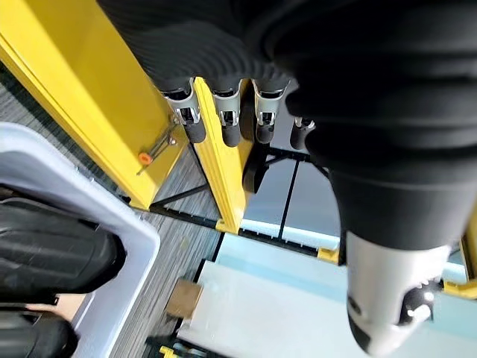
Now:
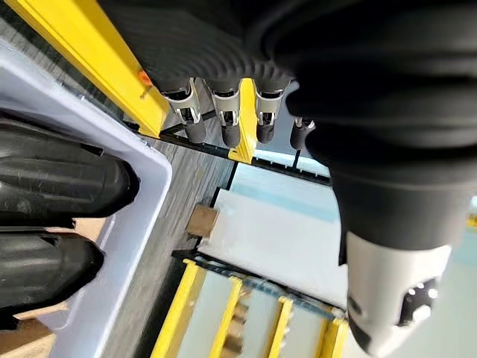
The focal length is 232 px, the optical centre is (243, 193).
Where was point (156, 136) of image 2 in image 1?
[146, 209]
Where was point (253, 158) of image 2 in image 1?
[240, 229]
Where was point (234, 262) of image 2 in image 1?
[218, 349]
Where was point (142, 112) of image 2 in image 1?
[136, 187]
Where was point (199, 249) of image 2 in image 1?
[178, 334]
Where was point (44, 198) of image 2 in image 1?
[31, 273]
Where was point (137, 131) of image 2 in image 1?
[129, 204]
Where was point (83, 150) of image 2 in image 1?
[78, 224]
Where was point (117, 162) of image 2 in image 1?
[107, 236]
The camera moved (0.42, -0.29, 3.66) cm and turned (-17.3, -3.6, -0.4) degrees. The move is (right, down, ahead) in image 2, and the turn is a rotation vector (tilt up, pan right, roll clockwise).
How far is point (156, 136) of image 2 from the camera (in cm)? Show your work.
Same point in image 1: (146, 209)
Lens distortion: small
Corrected for the turn = (146, 209) rotated by (17.3, 3.6, 0.4) degrees = (161, 138)
Parallax in x = 161 - 156 = 5 px, too small to triangulate
Depth ≈ 82.0 cm
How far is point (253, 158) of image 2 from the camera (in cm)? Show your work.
Same point in image 1: (240, 229)
Lens distortion: small
Corrected for the turn = (240, 229) rotated by (17.3, 3.6, 0.4) degrees = (255, 158)
Parallax in x = 255 - 253 = 2 px, too small to triangulate
Depth ≈ 77.9 cm
